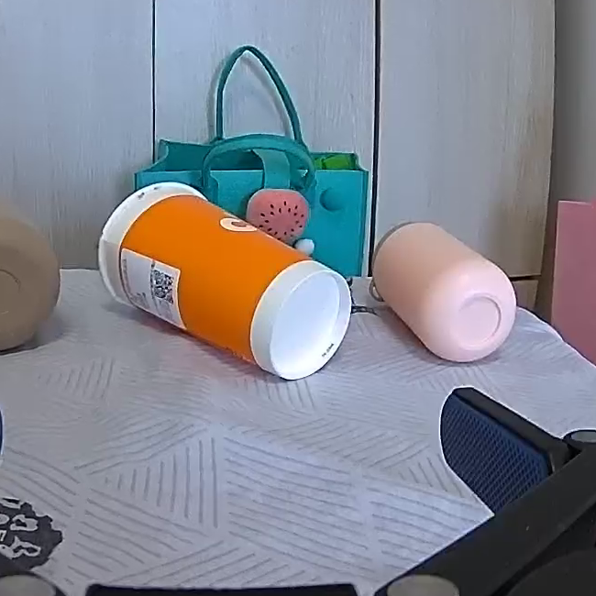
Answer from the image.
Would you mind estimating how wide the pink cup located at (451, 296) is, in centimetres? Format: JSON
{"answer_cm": 5.6}
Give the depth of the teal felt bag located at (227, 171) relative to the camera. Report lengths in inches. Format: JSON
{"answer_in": 33.1}
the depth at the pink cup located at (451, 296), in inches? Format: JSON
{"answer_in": 13.7}
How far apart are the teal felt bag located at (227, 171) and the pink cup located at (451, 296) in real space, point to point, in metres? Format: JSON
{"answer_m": 0.519}
